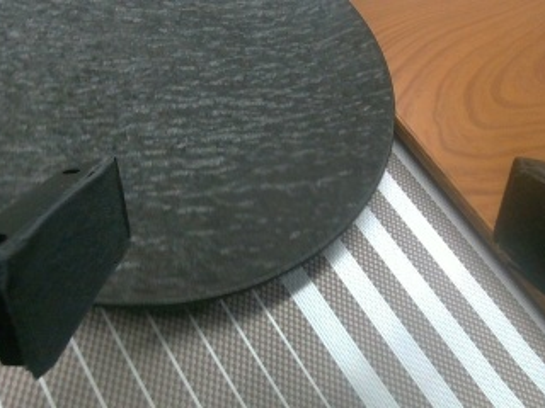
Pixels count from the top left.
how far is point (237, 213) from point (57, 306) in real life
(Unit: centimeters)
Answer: ~8.5 centimeters
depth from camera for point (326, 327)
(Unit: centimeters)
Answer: ~15.0 centimeters
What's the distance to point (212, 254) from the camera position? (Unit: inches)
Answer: ~5.3 inches
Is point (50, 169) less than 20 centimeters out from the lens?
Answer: yes
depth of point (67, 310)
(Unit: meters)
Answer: ~0.069 meters
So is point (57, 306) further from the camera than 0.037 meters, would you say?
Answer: yes
